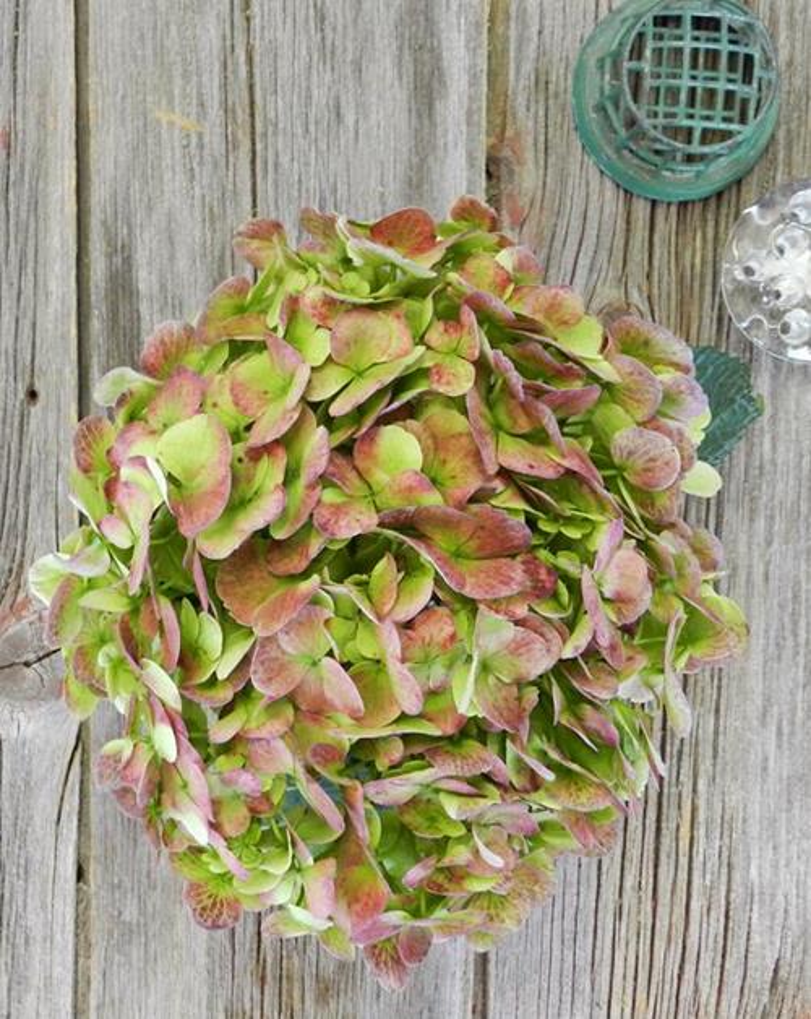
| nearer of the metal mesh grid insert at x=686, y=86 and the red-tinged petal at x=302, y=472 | the red-tinged petal |
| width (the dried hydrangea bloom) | 18.7 centimetres |
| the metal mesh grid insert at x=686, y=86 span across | 5.6 centimetres |
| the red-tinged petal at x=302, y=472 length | 3.0 centimetres |
